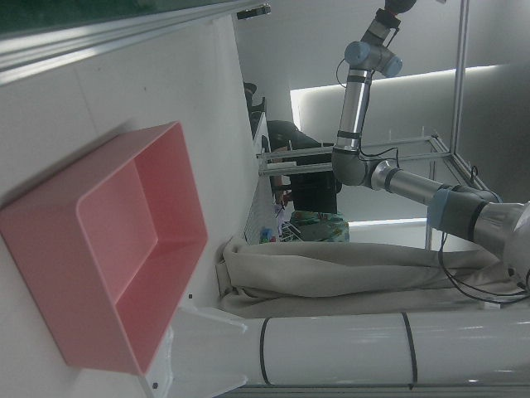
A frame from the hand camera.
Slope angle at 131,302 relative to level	89 degrees
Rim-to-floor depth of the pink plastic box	98 millimetres
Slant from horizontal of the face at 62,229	86 degrees
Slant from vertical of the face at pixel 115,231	89 degrees
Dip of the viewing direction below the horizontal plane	9 degrees
